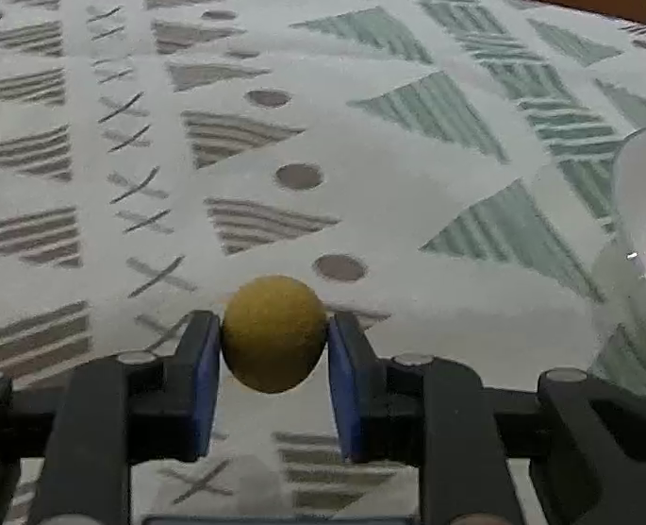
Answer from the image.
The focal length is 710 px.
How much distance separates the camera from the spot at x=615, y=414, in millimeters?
90 millimetres.
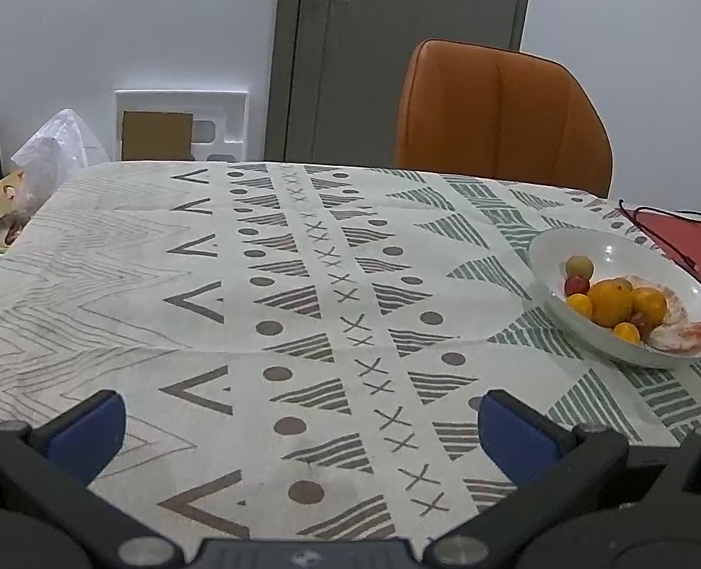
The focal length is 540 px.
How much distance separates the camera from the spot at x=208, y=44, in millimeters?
1597 millimetres.
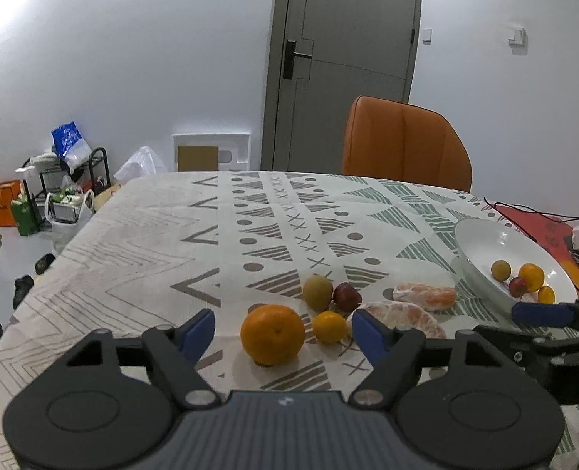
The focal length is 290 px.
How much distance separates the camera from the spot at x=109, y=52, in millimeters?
1173 millimetres.
